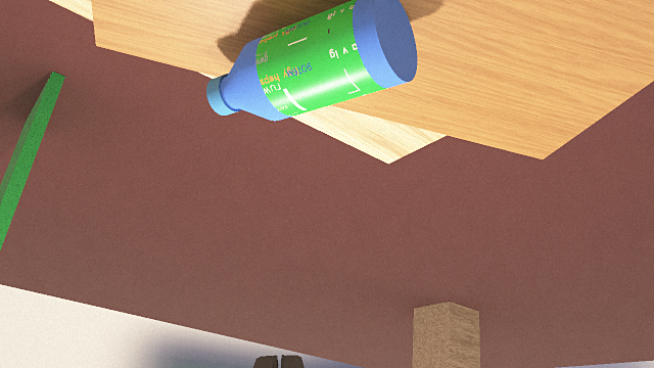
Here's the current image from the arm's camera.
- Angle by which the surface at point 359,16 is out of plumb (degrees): 9
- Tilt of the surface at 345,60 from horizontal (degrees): 36
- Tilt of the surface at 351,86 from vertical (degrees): 90
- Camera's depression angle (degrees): 26
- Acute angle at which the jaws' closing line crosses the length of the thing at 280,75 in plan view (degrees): 33
